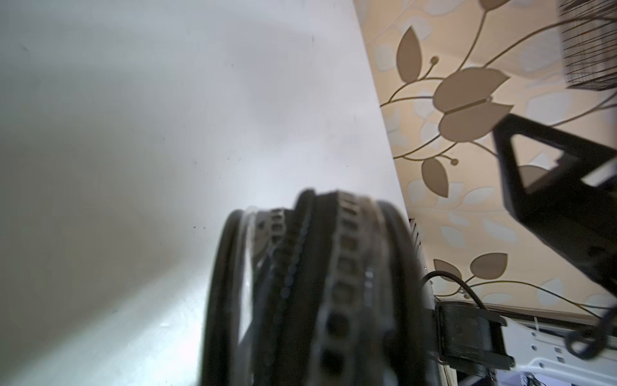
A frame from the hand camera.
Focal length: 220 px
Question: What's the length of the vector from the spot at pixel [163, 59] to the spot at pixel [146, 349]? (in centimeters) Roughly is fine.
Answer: around 17 centimeters

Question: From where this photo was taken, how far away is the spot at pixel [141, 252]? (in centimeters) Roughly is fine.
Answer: around 12 centimeters

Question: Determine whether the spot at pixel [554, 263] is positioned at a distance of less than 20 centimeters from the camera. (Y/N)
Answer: N

